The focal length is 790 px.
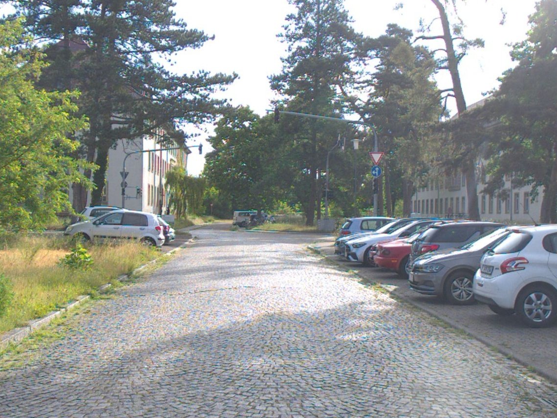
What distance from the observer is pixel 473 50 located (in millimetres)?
47959

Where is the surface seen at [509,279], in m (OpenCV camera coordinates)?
(3.49, 1.02, 12.15)

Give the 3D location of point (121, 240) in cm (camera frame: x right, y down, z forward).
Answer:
(-584, 113, 2916)

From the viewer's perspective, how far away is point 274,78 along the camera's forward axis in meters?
74.3

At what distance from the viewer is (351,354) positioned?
29.3ft

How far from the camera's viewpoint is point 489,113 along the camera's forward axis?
1218 inches

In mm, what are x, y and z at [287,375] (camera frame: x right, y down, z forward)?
(81, 1536, 7629)

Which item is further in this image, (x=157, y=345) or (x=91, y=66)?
(x=91, y=66)

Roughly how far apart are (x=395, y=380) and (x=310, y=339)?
2278 millimetres

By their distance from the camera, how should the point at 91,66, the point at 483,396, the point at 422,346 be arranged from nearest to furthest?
the point at 483,396, the point at 422,346, the point at 91,66

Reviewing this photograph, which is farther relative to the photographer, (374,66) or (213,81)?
(374,66)

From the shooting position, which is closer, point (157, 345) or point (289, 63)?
point (157, 345)

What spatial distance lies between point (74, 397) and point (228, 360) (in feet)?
6.28

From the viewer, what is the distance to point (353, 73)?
76139mm

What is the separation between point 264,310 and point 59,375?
17.6 feet

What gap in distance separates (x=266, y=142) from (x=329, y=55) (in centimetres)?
970

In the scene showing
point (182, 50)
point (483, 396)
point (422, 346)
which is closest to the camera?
point (483, 396)

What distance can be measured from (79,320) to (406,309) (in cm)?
578

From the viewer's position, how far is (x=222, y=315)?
11.9 m

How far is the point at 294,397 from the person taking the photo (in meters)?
6.72

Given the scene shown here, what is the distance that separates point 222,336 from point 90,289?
5.44 metres

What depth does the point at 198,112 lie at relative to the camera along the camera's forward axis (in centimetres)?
4998

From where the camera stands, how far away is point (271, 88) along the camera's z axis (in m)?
72.4
